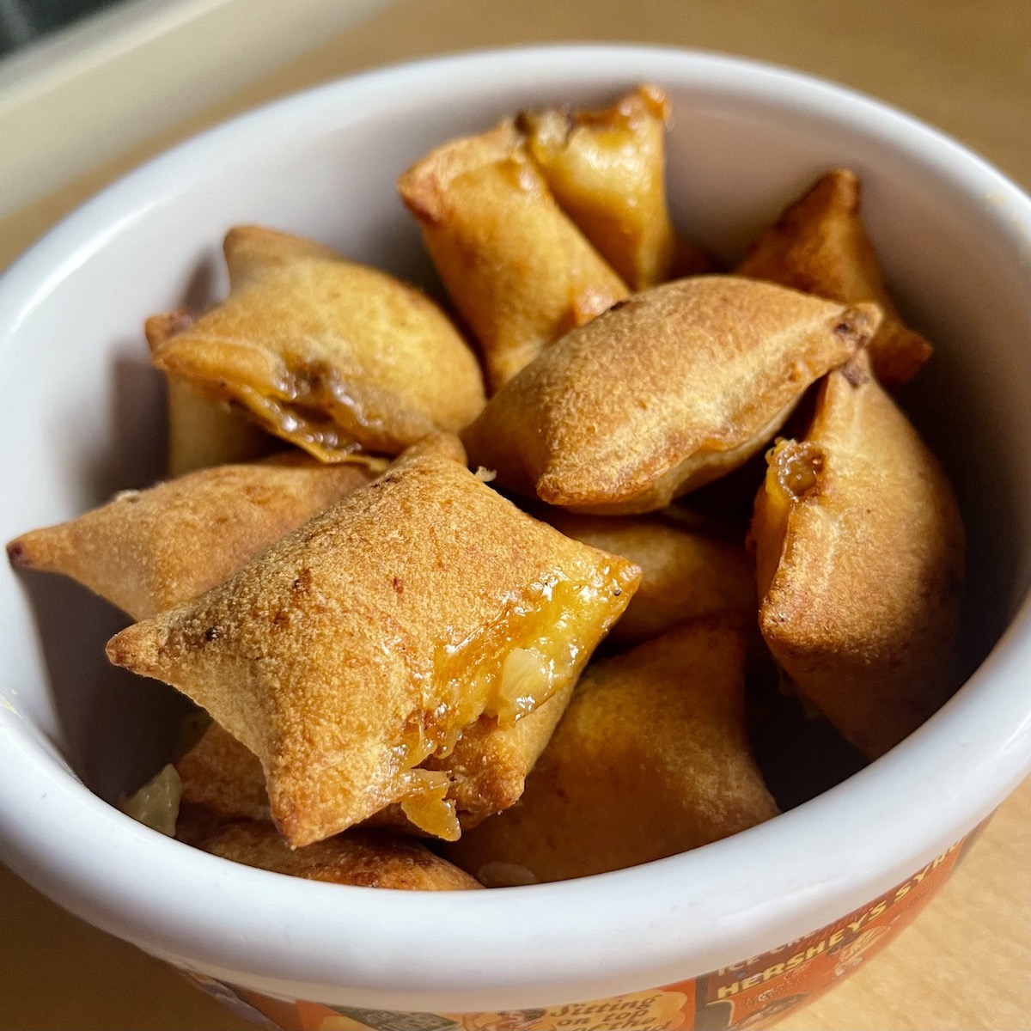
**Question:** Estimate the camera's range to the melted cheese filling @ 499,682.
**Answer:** It's about 135 mm away.

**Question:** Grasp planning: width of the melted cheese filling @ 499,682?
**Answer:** That'd be about 9 mm.

